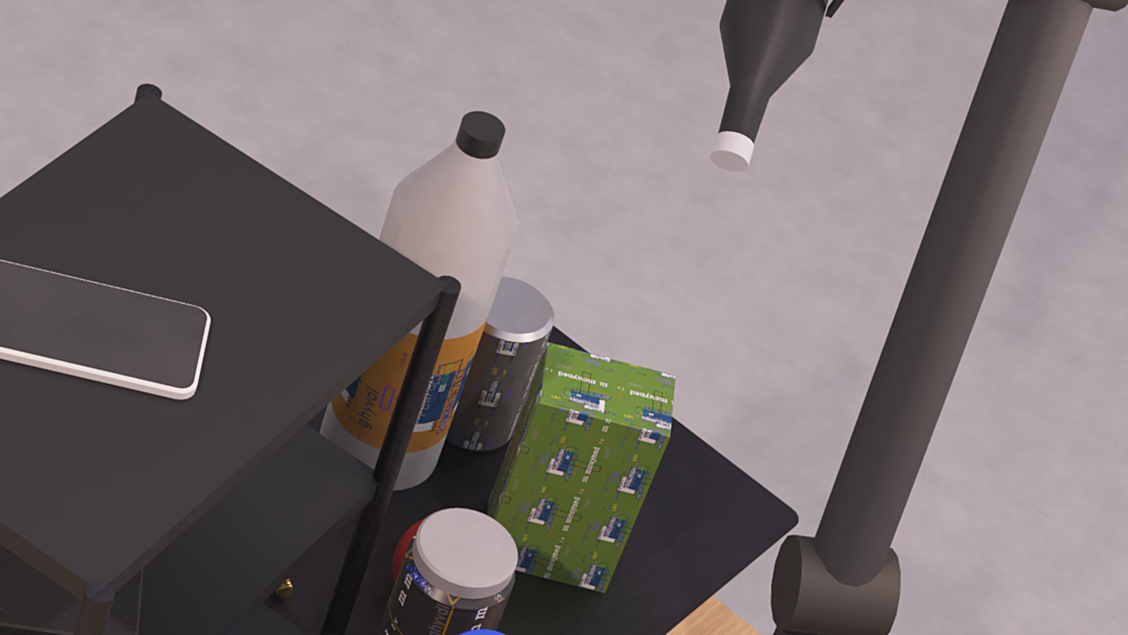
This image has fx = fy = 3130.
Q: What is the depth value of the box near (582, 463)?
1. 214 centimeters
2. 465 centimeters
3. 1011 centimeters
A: 1. 214 centimeters
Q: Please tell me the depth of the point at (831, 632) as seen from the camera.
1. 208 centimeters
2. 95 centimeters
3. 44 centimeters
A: 1. 208 centimeters
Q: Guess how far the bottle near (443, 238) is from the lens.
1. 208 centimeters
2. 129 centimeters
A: 1. 208 centimeters
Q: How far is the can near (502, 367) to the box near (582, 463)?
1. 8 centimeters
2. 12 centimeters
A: 2. 12 centimeters
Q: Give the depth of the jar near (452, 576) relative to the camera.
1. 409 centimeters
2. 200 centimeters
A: 2. 200 centimeters
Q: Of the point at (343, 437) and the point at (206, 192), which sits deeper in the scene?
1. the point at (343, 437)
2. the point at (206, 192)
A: 1. the point at (343, 437)
